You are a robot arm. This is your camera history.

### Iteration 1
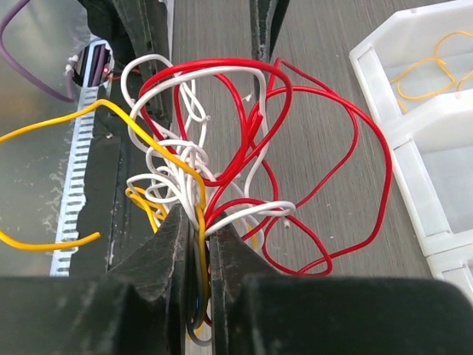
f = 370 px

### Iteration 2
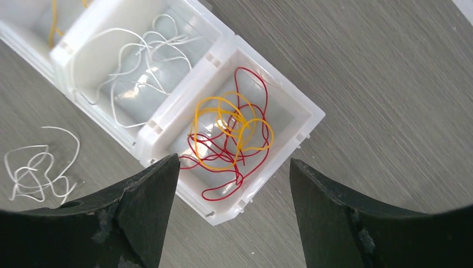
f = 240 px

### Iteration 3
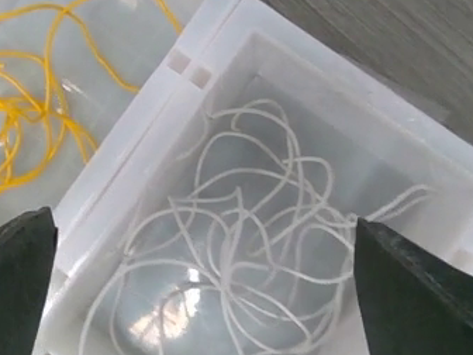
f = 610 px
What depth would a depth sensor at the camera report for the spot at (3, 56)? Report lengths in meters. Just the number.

0.300

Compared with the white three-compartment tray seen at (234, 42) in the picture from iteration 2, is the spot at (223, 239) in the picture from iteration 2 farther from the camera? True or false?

true

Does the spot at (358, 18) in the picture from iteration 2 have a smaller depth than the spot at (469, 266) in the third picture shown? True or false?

false

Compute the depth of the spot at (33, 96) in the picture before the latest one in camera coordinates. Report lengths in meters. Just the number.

0.325

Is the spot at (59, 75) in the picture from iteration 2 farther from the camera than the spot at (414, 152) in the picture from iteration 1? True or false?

false

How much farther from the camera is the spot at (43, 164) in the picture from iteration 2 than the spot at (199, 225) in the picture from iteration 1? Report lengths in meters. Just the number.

0.209

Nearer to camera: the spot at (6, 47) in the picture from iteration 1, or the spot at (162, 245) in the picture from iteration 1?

spot at (162, 245) in the picture from iteration 1

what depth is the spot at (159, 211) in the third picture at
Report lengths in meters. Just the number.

0.289

